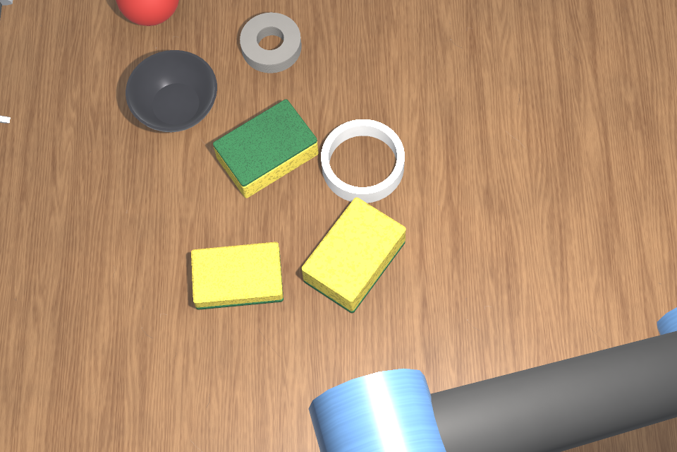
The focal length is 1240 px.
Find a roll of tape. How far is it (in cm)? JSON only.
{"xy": [358, 131], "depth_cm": 139.9}
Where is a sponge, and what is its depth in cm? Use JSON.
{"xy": [236, 275], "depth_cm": 132.1}
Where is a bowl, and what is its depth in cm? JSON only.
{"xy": [171, 90], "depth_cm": 143.7}
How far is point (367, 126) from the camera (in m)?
1.389
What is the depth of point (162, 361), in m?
1.311
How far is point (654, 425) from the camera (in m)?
1.268
